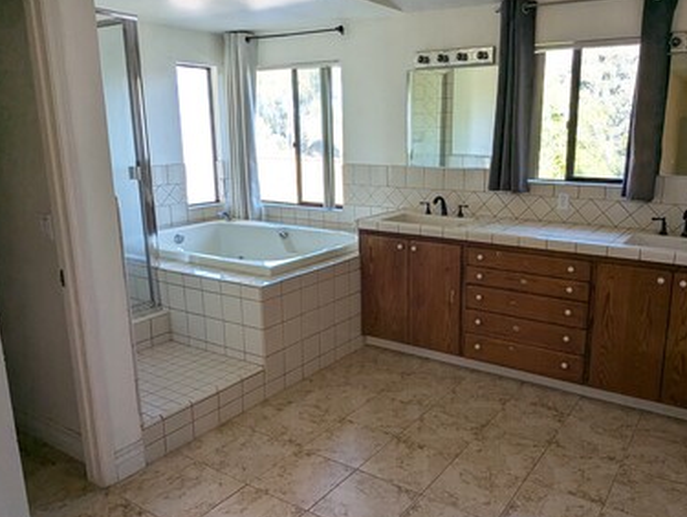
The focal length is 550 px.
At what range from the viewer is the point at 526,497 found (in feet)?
7.17

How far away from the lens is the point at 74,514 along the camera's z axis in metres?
2.31

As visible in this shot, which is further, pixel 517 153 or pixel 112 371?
pixel 517 153

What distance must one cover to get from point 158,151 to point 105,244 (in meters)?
2.32

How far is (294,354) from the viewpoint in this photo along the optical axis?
3.33 meters

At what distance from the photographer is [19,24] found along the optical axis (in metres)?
2.30

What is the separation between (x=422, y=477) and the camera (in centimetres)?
237

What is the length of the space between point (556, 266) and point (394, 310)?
1.13 m

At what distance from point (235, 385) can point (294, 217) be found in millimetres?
2064

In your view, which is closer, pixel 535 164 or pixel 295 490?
pixel 295 490

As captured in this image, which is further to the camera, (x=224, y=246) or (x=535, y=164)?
(x=224, y=246)

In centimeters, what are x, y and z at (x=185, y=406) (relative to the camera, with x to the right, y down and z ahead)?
(-74, 71, 277)

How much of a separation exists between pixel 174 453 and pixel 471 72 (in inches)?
113

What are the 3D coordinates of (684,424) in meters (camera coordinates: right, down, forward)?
(1.75, 0.85, 2.64)

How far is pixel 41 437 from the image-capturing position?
2.86m

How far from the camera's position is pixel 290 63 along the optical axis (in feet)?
14.9

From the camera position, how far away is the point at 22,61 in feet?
7.61

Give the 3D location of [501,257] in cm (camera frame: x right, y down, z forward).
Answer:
(92, 0, 310)

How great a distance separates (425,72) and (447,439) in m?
2.49

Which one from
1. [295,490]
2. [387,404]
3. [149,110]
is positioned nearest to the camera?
[295,490]

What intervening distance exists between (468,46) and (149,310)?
8.79ft

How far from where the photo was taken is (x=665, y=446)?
8.08 feet

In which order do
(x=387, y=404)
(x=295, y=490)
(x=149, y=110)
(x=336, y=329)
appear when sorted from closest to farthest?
(x=295, y=490) < (x=387, y=404) < (x=336, y=329) < (x=149, y=110)
